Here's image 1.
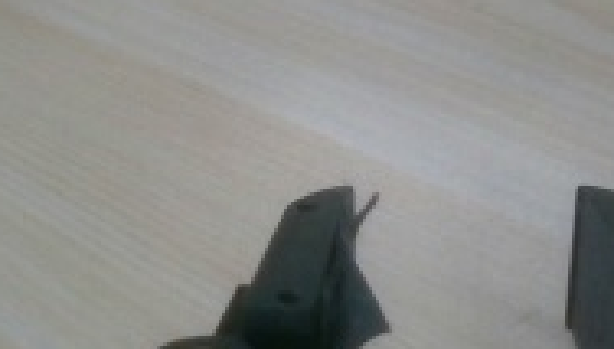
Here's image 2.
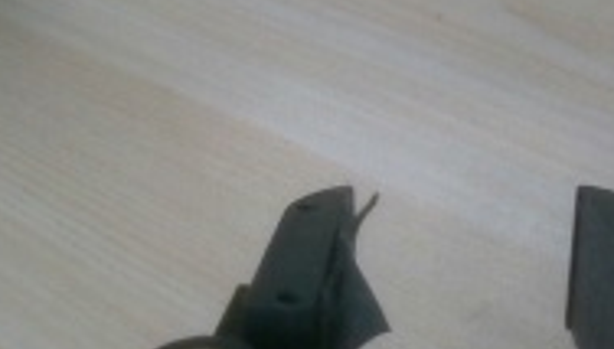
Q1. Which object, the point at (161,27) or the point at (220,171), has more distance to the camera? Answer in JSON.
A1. {"result": "point at (161,27)"}

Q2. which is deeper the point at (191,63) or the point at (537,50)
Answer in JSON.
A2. {"result": "point at (191,63)"}

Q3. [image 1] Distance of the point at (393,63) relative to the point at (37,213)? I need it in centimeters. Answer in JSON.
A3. {"result_cm": 10.9}

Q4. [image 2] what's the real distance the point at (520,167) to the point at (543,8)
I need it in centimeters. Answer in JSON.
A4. {"result_cm": 4.3}

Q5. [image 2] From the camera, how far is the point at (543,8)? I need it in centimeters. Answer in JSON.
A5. {"result_cm": 17.2}

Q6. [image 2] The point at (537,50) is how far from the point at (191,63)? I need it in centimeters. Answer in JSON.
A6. {"result_cm": 9.9}

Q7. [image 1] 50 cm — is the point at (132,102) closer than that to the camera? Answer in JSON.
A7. {"result": true}

